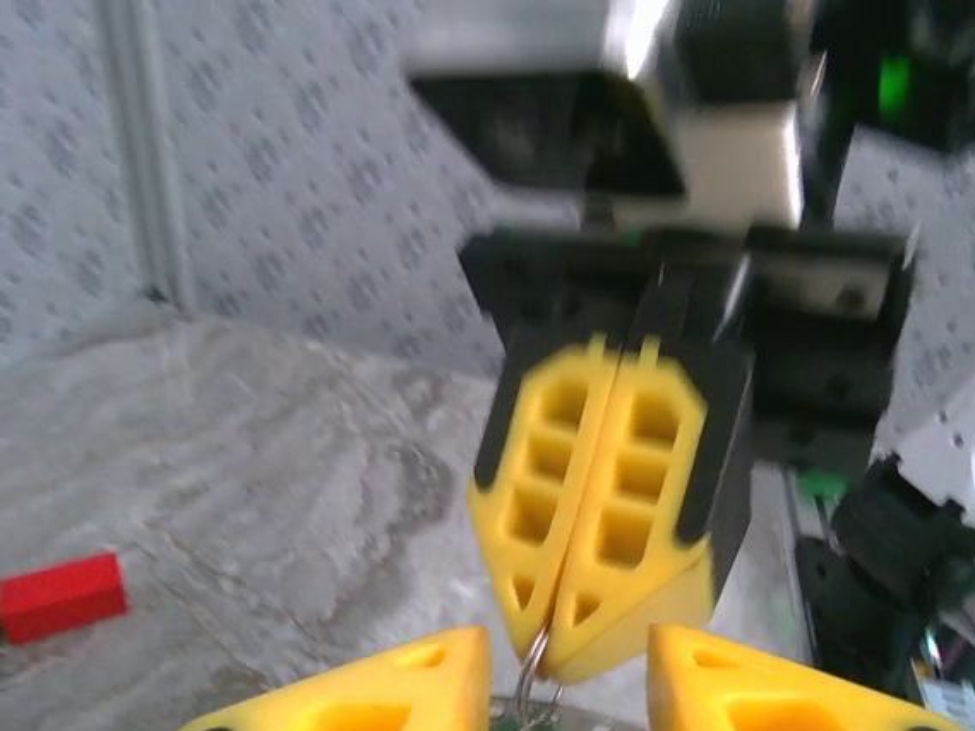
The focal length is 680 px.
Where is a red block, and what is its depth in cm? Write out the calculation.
Location: (74, 594)
Opposite edges: (52, 567), (69, 629)
Span in pixels = √((69 − 52)² + (629 − 567)²) = 64 px
True span ≈ 3.9 cm
Depth = focal length × true span ÷ span in pixels = 680 × 3.9 ÷ 64 = 41.4 cm
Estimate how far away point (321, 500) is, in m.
0.53
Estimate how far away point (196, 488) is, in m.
0.52
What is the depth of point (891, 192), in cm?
62.3
